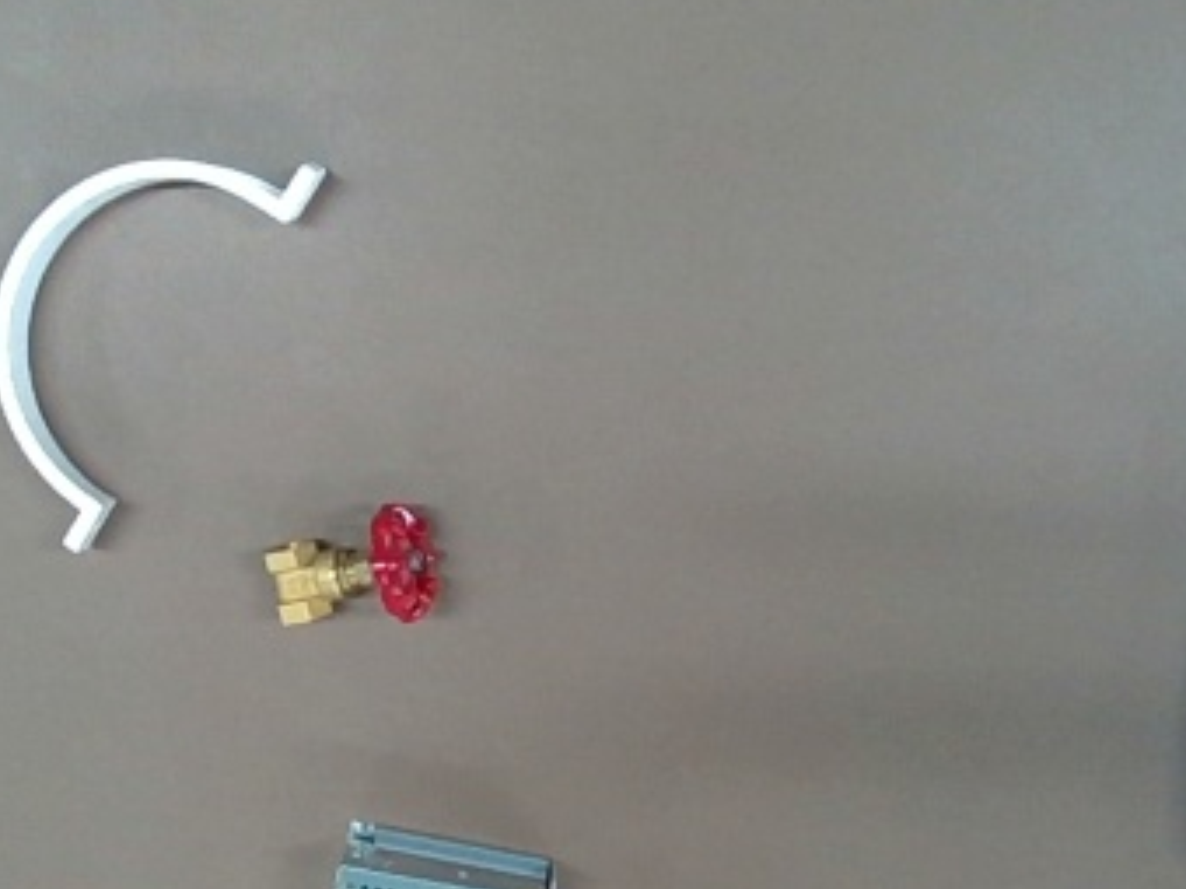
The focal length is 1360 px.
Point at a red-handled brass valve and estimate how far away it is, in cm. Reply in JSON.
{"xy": [400, 565], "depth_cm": 57.4}
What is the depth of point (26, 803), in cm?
65.1
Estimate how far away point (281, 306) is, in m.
0.602
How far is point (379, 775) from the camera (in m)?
0.641
